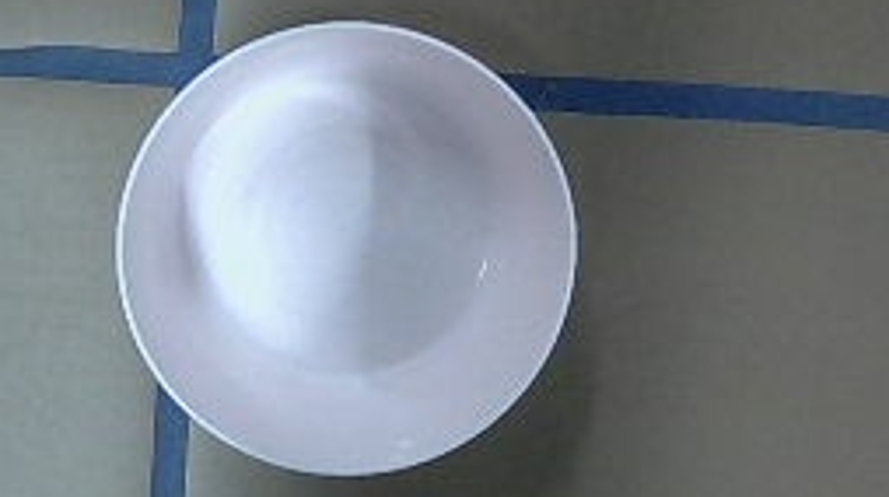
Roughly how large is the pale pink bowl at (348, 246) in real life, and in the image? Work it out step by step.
Real size ≈ 12.1 cm
Opposite edges: (117, 250), (579, 250)
Size in the image = 579 − 117 = 462 px
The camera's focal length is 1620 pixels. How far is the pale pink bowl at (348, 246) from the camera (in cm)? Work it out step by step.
Distance = focal length × real size ÷ size in the image = 1620 × 12.1 ÷ 462 = 42.4 cm
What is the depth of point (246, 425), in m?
0.436
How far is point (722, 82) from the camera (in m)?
0.462
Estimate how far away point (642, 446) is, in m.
0.475
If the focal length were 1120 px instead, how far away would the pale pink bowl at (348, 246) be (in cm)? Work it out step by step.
Distance = focal length × real size ÷ size in the image = 1120 × 12.1 ÷ 462 = 29.3 cm
